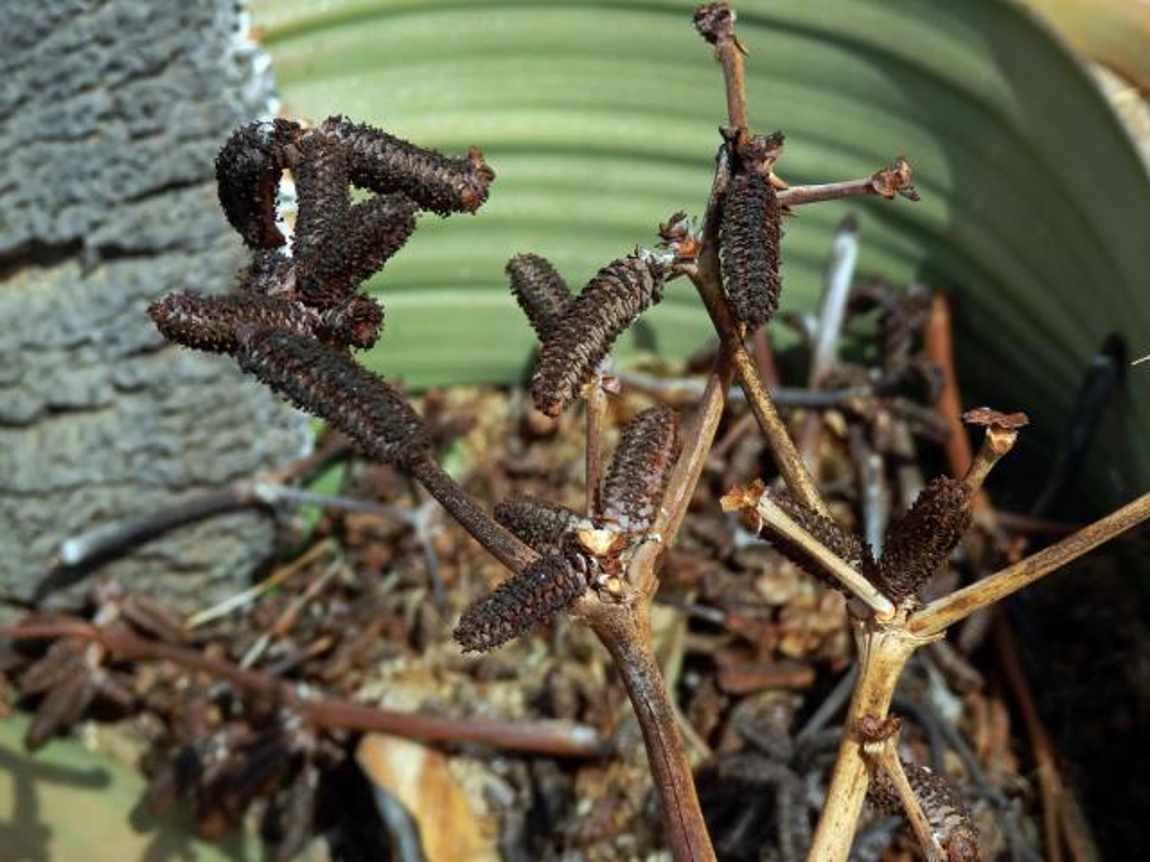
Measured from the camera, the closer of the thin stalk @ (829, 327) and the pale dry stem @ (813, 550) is the pale dry stem.
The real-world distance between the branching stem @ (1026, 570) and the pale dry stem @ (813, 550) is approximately 1.0 in.
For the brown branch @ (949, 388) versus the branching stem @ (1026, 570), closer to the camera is the branching stem.
